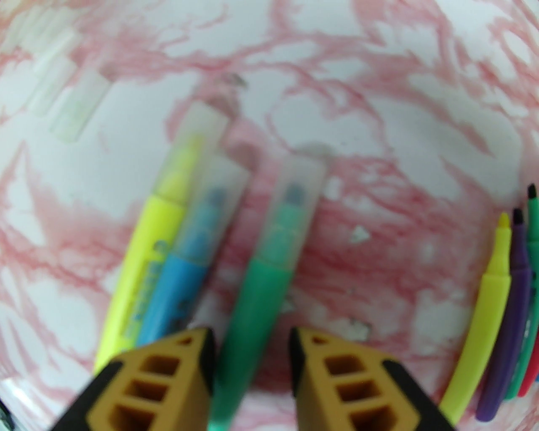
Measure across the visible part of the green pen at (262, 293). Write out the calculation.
True span ≈ 1.5 cm
Opposite edges: (241, 286), (283, 300)
Span in the image = √((283 − 241)² + (300 − 286)²) = 44 px
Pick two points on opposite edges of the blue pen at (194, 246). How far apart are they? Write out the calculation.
True span ≈ 1.4 cm
Opposite edges: (176, 239), (214, 255)
Span in the image = √((214 − 176)² + (255 − 239)²) = 41 px
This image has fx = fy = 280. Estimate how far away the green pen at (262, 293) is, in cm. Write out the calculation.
Depth = focal length × true span ÷ span in the image = 280 × 1.5 ÷ 44 = 9.5 cm
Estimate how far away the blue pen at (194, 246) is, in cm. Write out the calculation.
Depth = focal length × true span ÷ span in the image = 280 × 1.4 ÷ 41 = 9.6 cm
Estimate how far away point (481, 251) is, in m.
0.085
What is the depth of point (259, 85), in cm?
10.2
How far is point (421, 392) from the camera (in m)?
0.044
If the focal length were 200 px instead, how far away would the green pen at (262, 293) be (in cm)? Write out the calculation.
Depth = focal length × true span ÷ span in the image = 200 × 1.5 ÷ 44 = 6.8 cm
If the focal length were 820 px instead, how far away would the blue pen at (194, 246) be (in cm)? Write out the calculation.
Depth = focal length × true span ÷ span in the image = 820 × 1.4 ÷ 41 = 28.0 cm
